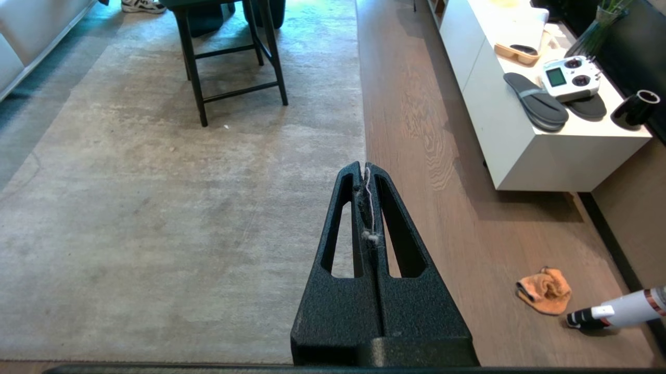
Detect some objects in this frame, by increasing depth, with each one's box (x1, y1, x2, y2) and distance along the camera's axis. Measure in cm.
black cylindrical cup: [611, 90, 660, 128], 104.3 cm
gray flip-flop: [504, 73, 569, 132], 105.6 cm
gray flip-flop: [565, 94, 607, 121], 110.5 cm
white remote controller: [540, 56, 601, 102], 112.8 cm
orange cloth: [516, 266, 571, 315], 114.1 cm
white cabinet: [440, 0, 651, 192], 114.5 cm
glass vase: [565, 7, 624, 59], 120.1 cm
gray rug: [0, 0, 365, 363], 123.7 cm
brown tray: [494, 31, 552, 66], 125.3 cm

